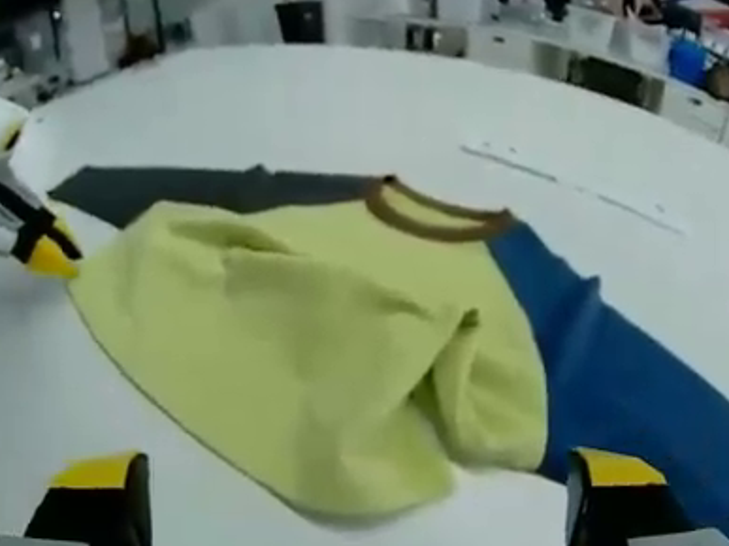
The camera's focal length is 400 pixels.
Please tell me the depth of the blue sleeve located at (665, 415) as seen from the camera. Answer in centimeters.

The camera is 18.2 cm from the blue sleeve located at (665, 415).

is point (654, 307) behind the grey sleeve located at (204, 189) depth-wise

no

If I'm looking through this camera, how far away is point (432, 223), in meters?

About 0.333 m from the camera.

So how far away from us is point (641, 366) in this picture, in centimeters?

That's 21.1 cm.

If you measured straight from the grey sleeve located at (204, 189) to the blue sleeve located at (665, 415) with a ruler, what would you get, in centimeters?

Roughly 45.0 cm in a straight line.

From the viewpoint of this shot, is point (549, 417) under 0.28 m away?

yes

